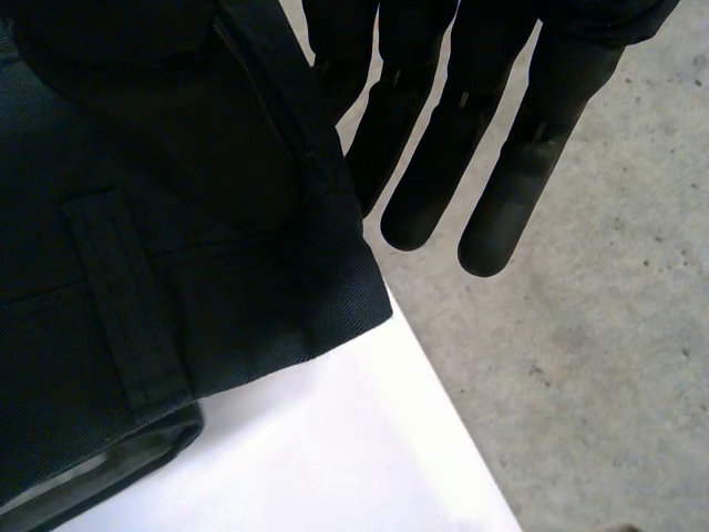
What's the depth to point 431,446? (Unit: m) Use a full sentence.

The depth of point 431,446 is 0.404 metres.

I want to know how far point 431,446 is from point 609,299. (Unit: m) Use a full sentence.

The Euclidean distance from point 431,446 to point 609,299 measures 0.253 metres.

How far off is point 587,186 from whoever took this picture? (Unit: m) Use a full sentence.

From the viewpoint of this photo, point 587,186 is 0.475 metres away.

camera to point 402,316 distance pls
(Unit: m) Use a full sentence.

In this image, the depth of point 402,316 is roughly 0.548 metres.

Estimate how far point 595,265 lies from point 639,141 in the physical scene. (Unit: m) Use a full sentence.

Point 595,265 lies at a distance from point 639,141 of about 0.137 metres.

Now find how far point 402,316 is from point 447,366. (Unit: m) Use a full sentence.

The segment joining point 447,366 and point 402,316 has a length of 0.081 metres.

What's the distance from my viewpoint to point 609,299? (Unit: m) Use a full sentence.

The distance from the camera to point 609,299 is 0.470 metres.

